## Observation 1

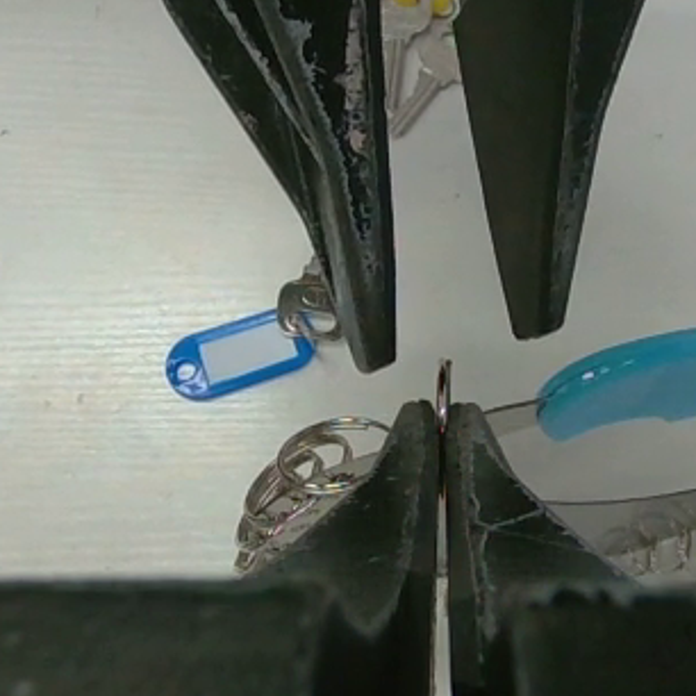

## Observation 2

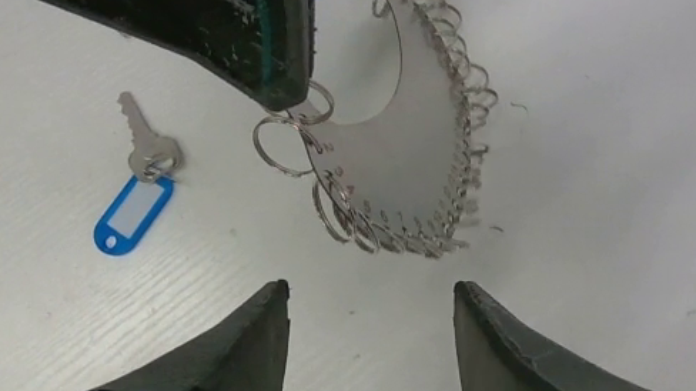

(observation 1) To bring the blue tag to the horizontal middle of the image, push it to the right.
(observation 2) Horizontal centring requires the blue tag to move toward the right.
